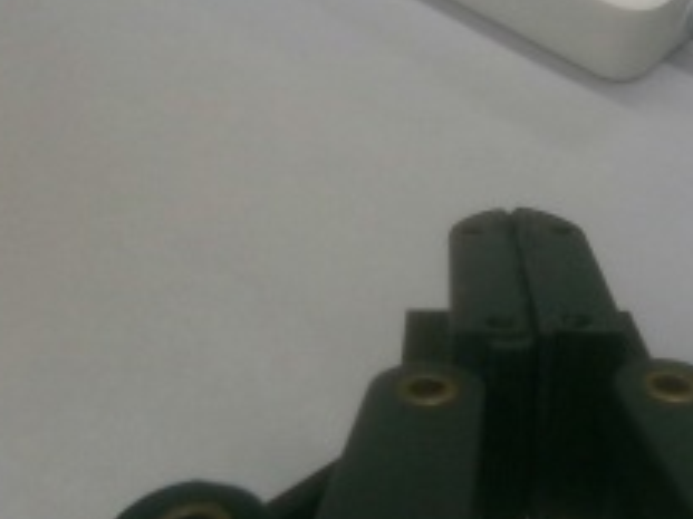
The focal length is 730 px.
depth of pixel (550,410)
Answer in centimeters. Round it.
8cm
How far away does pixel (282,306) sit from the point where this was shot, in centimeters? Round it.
19cm
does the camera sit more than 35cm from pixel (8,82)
No
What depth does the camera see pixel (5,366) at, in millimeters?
183mm
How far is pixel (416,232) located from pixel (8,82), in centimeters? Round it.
15cm
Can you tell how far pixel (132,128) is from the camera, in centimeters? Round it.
23cm
